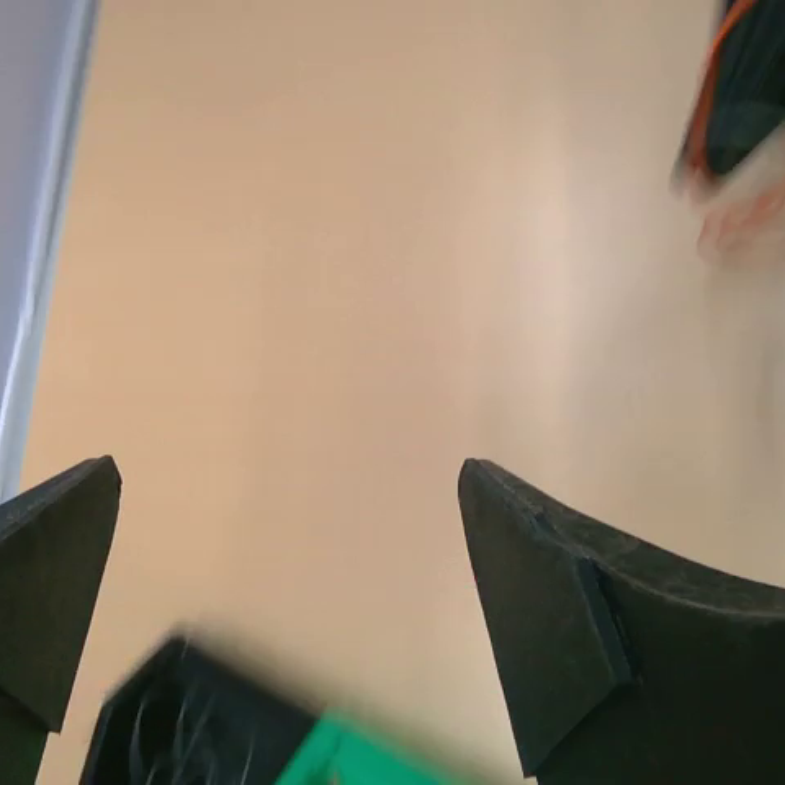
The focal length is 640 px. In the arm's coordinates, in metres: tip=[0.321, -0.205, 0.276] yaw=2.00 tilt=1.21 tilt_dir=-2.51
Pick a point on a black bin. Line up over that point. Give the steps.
Black bin: at (185, 720)
Where the gripper would land: (511, 533)
Gap right in the picture ≈ -0.206 m
Gap up in the picture ≈ -0.115 m
Picture right, in the arm's axes = (cos(yaw), sin(yaw)) = (cos(2.00), sin(2.00)) = (-0.416, 0.909)
Picture up, in the arm's axes = (-sin(yaw), cos(yaw)) = (-0.909, -0.416)
Move = gap right × picture right + gap up × picture up = -0.206 × (-0.416, 0.909) + (-0.115) × (-0.909, -0.416) = (0.190, -0.139) m
Goal = tip + move = (0.321, -0.205) + (0.190, -0.139) = (0.511, -0.344) m
Distance to move = √(0.190² + (-0.139)²) = 0.235 m
Lined up already (within 0.02 m)? 0.235 ≥ 0.02, so no
